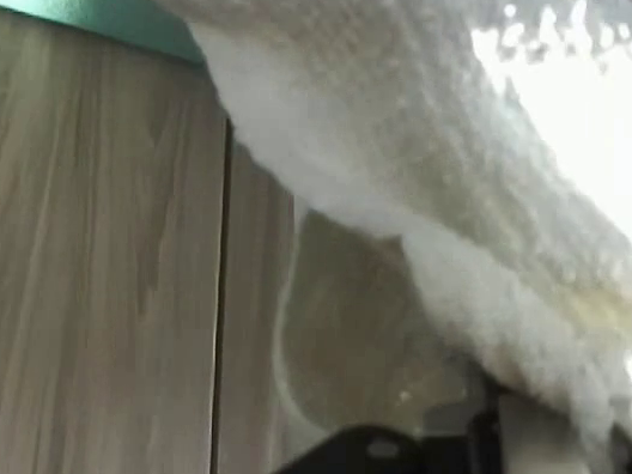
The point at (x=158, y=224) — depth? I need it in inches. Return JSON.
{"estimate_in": 30.1}
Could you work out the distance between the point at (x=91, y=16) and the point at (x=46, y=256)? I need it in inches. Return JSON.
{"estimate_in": 8.3}
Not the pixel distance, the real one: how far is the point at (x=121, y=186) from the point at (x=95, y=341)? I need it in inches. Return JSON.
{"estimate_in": 5.4}
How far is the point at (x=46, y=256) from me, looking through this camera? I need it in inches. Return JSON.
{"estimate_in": 28.1}
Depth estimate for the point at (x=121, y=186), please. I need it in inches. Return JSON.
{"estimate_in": 29.9}
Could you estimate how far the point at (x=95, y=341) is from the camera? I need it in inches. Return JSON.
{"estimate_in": 28.0}
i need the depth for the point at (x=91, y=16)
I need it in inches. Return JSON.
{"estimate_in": 30.1}
